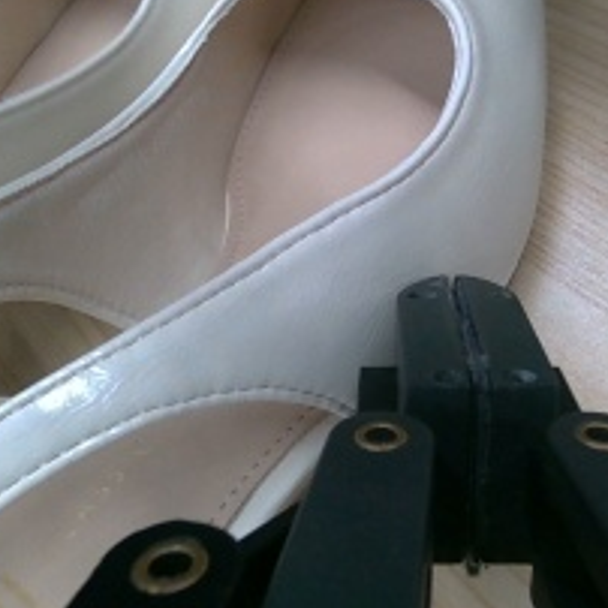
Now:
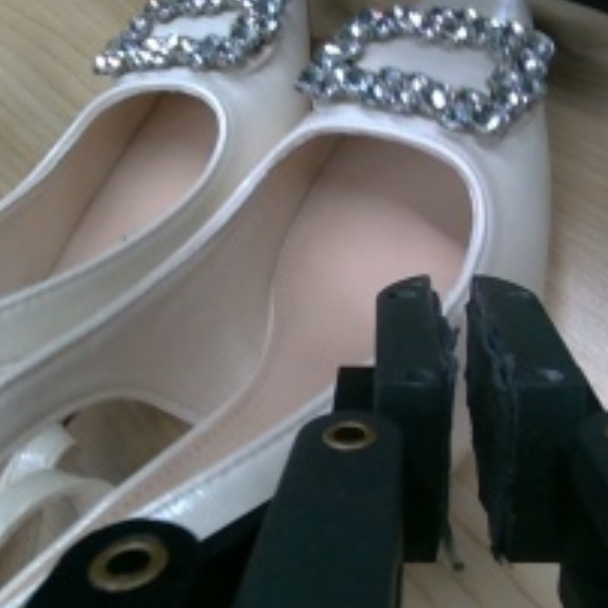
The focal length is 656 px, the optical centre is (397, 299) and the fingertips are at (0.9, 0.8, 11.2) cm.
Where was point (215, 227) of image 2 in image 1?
[147, 102]
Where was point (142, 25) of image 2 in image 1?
out of view
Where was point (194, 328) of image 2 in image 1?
[136, 218]
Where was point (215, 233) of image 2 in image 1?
[146, 110]
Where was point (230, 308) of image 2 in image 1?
[177, 200]
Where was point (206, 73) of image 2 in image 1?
out of view
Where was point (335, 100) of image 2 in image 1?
out of view
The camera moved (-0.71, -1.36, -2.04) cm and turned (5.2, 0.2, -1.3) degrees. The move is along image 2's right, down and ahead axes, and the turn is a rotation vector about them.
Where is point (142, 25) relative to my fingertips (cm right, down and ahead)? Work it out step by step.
In image 1: out of view, so can't triangulate
Estimated depth ≈ 18.9 cm
Right of the camera = (x - centre x) * depth / focal length = (142 - 397) * 18.9 / 656 = -7.3 cm
Down from the camera = (y - centre y) * depth / focal length = (25 - 299) * 18.9 / 656 = -7.9 cm
Offset = (right, down, depth) - fingertips = (-7.3, -7.9, 18.9) - (0.9, 0.8, 11.2) = (-8.2, -8.7, 7.7) cm
Would closing now pinch that exact spot? no
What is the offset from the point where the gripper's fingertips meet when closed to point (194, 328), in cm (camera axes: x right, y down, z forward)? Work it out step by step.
In image 1: (136, 218)
Lens distortion: small
Corrected for the turn = (136, 218) rotated by (-5.2, -0.2, 1.3) degrees = (137, 272)
Parallax in x = 137 - 194 = -57 px
Pixels from centre = 137 - 397 = -260 px
Depth = (focal length * move right - pixels from centre * move ahead) / parallax = (656 * (-0.71) - (-260) * (-2.04)) / (-57) = (-465.76 - 530.4) / (-57) = -996.16 / (-57) = 17.5 cm
Right of the camera = (x - centre x) * depth / focal length = (194 - 397) * 17.5 / 656 = -5.4 cm
Down from the camera = (y - centre y) * depth / focal length = (328 - 299) * 17.5 / 656 = 0.8 cm
Offset = (right, down, depth) - fingertips = (-5.4, 0.8, 17.5) - (0.9, 0.8, 11.2) = (-6.3, 0.0, 6.3) cm
Would closing now pinch that exact spot? no
